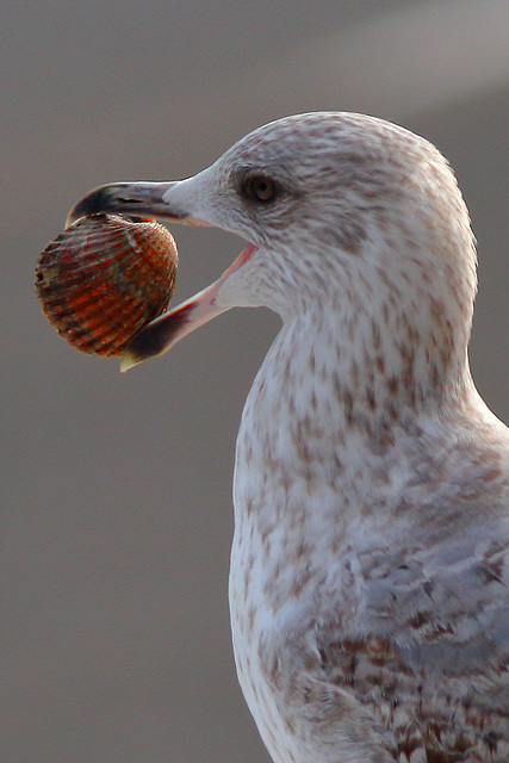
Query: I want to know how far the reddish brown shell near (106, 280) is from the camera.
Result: The depth is 20.0 inches.
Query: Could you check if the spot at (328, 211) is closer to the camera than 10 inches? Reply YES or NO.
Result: NO
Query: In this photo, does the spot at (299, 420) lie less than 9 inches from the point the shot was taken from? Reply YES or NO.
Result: NO
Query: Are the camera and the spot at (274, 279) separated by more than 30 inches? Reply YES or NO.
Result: NO
